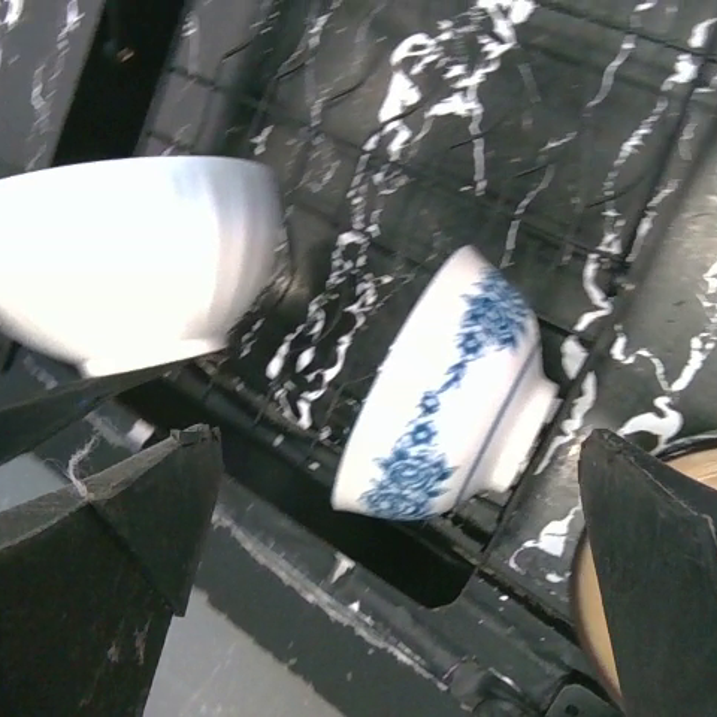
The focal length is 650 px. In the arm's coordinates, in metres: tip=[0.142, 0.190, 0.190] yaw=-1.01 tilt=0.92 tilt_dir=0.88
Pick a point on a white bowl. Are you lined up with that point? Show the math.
White bowl: at (462, 399)
Where the gripper would land if it went straight down: (495, 411)
Offset right in the image ~ -0.009 m
Offset up in the image ~ 0.004 m
Image right, in the arm's axes = (cos(yaw), sin(yaw)) = (cos(-1.01), sin(-1.01)) = (0.532, -0.847)
Image up, in the arm's axes = (-sin(yaw), cos(yaw)) = (0.847, 0.532)
Move = offset right * image right + offset up * image up = -0.009 * (0.532, -0.847) + 0.004 * (0.847, 0.532) = (-0.001, 0.010) m
Goal = tip + move = (0.142, 0.190) + (-0.001, 0.010) = (0.141, 0.200) m
Length of the move = sqrt((-0.001)**2 + 0.010**2) = 0.010 m
Lined up (within 0.02 m)? 0.010 < 0.02, so yes
